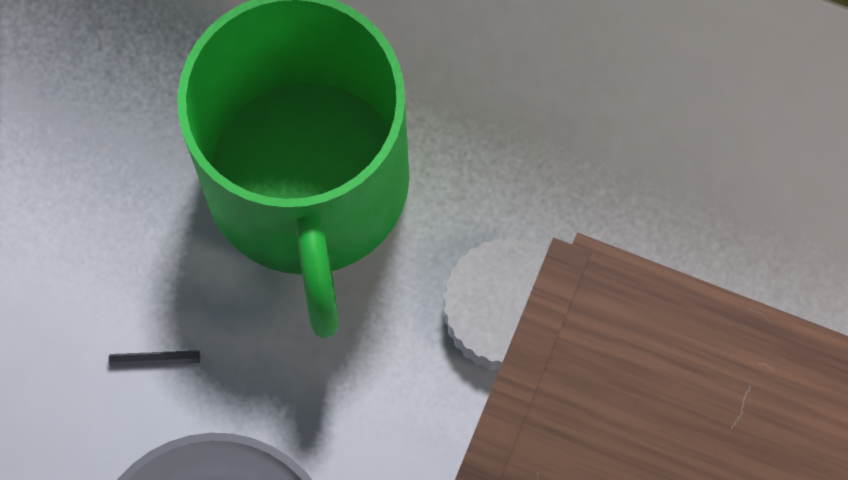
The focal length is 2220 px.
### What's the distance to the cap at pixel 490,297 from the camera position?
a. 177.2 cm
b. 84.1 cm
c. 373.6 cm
b

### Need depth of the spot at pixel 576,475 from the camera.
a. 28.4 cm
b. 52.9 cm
b

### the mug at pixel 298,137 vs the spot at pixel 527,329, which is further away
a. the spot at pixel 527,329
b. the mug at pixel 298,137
b

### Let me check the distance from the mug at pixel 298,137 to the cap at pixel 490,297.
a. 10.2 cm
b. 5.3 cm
a

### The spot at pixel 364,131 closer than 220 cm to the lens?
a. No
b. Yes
b

